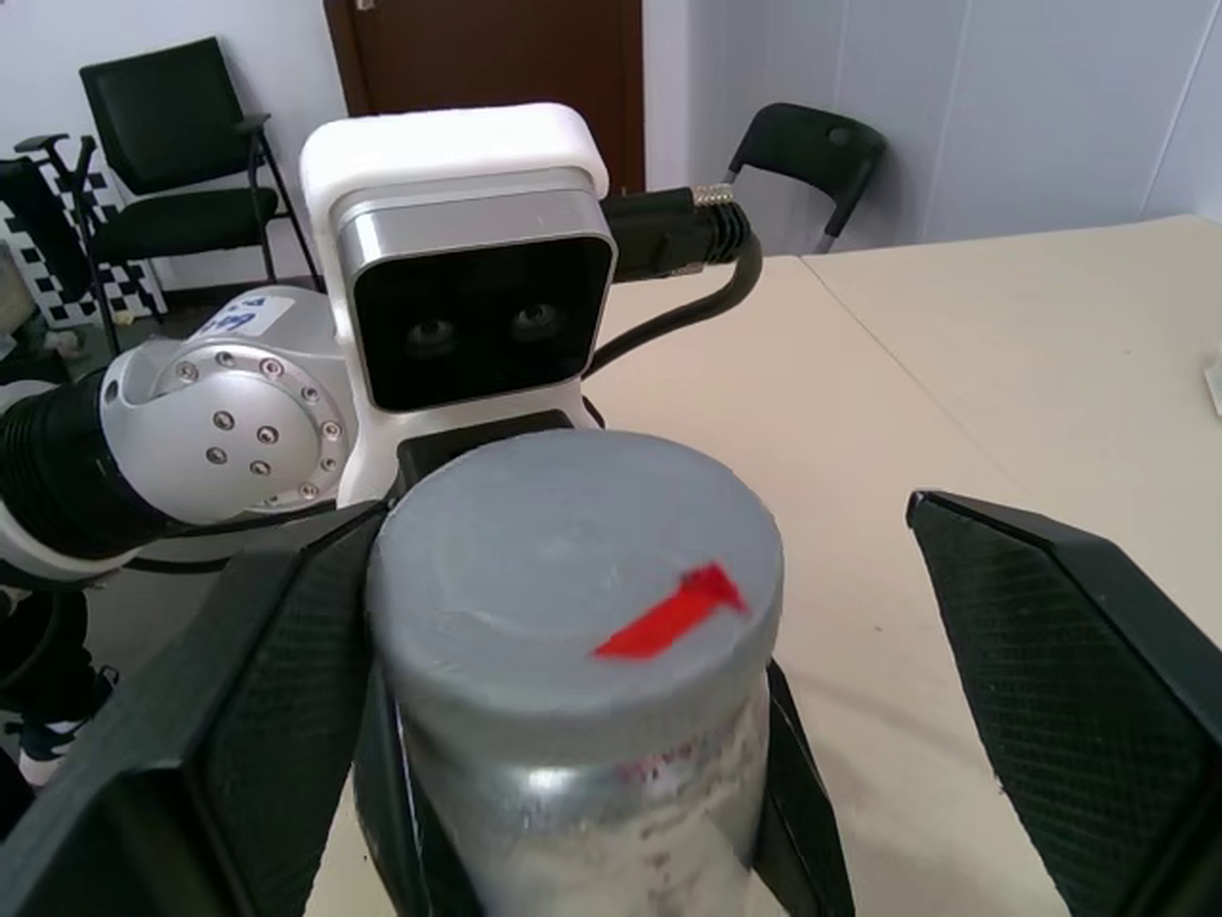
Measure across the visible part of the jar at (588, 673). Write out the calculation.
True size ≈ 3.9 cm
Endpoints: (386, 673), (762, 673)
Size in pixels = 762 − 386 = 376 px
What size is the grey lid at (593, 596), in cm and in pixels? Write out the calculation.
True size ≈ 4.5 cm
Endpoints: (367, 596), (779, 596)
Size in pixels = 779 − 367 = 412 px
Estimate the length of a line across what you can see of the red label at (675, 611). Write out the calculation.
True size ≈ 1.6 cm
Endpoints: (594, 652), (734, 583)
Size in pixels = √((734 − 594)² + (652 − 583)²) = 156 px
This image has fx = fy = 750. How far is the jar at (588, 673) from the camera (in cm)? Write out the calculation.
Depth = focal length × true size ÷ size in pixels = 750 × 3.9 ÷ 376 = 7.8 cm
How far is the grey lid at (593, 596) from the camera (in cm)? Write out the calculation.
Depth = focal length × true size ÷ size in pixels = 750 × 4.5 ÷ 412 = 8.2 cm
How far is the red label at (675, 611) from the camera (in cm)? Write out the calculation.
Depth = focal length × true size ÷ size in pixels = 750 × 1.6 ÷ 156 = 7.7 cm
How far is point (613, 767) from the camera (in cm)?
7.2
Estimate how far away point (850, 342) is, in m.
0.511
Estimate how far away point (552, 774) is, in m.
0.073
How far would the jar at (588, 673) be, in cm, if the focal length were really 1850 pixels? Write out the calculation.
Depth = focal length × true size ÷ size in pixels = 1850 × 3.9 ÷ 376 = 19.2 cm
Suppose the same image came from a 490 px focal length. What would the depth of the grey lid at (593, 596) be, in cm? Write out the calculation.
Depth = focal length × true size ÷ size in pixels = 490 × 4.5 ÷ 412 = 5.4 cm
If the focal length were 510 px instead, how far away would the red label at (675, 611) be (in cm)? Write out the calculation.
Depth = focal length × true size ÷ size in pixels = 510 × 1.6 ÷ 156 = 5.2 cm
